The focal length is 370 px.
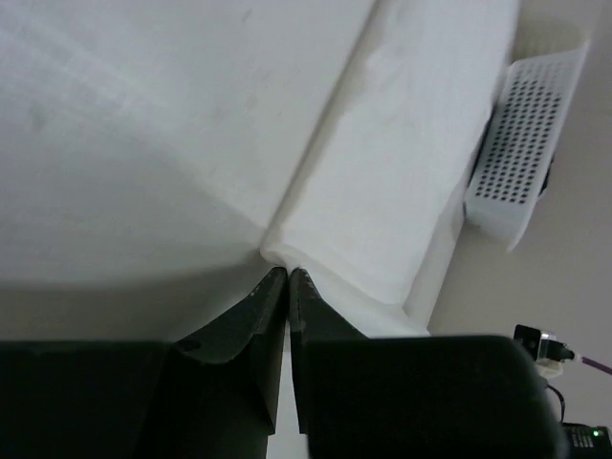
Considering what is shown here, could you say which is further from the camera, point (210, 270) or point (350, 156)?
point (350, 156)

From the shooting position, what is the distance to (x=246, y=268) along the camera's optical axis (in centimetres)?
16.2

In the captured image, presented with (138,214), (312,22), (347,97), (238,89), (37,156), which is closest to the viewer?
(37,156)

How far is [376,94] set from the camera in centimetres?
22.1

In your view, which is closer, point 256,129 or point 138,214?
point 138,214

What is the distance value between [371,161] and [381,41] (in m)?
0.069

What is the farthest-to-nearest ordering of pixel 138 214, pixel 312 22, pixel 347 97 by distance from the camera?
pixel 347 97 > pixel 312 22 > pixel 138 214

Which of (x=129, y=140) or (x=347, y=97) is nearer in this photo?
(x=129, y=140)

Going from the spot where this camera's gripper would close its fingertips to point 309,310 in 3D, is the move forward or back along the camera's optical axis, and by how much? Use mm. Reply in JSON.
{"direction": "back", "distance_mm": 53}

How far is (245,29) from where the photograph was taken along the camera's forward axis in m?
0.128

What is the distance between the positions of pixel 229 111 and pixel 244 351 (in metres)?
0.092

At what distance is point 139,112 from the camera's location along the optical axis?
10.3 cm

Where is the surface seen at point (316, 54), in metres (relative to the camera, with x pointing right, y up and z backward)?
(0.008, 0.081, -0.166)

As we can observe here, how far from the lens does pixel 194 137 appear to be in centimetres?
12.0

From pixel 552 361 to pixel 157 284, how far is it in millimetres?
523

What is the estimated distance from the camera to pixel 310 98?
17.1 centimetres

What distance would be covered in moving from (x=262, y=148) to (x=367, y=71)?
0.303ft

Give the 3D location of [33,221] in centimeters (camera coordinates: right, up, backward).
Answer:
(-6.2, 0.3, -8.6)

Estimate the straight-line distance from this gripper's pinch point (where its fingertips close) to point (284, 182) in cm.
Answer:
4.6

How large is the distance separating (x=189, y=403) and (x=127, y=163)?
8.2cm

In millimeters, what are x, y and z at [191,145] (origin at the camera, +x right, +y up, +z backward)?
(-34, 29, -120)

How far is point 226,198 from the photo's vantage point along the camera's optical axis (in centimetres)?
13.9

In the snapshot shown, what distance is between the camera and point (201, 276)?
13.9 centimetres

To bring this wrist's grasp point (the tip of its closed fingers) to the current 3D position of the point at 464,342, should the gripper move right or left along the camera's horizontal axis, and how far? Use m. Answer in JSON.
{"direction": "right", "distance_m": 0.020}

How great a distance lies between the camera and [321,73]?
17.4cm

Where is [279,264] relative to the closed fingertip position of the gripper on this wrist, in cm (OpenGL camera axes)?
(-0.4, 0.3, -2.8)
